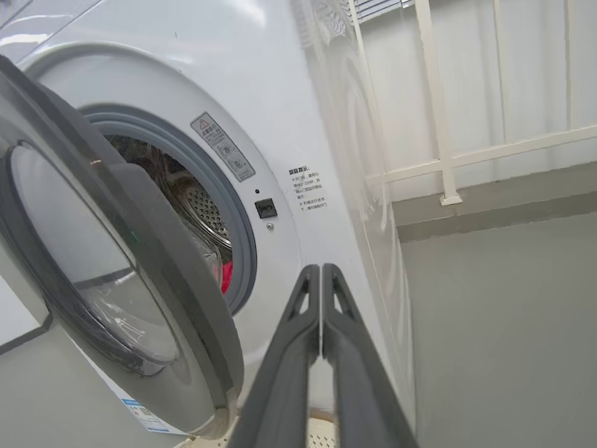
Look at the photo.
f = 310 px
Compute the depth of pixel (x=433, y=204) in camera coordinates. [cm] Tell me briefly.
124.0 cm.
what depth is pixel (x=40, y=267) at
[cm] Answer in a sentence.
I'd estimate 47.1 cm.
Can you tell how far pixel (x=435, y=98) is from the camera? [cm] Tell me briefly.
Close to 109.2 cm.
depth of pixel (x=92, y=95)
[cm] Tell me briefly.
Looks like 37.0 cm.
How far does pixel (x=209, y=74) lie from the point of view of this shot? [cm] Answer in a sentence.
It's 30.5 cm away.
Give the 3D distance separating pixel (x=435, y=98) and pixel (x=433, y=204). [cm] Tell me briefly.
Estimated: 40.0 cm.
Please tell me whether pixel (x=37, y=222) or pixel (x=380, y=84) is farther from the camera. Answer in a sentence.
Pixel (x=380, y=84) is more distant.
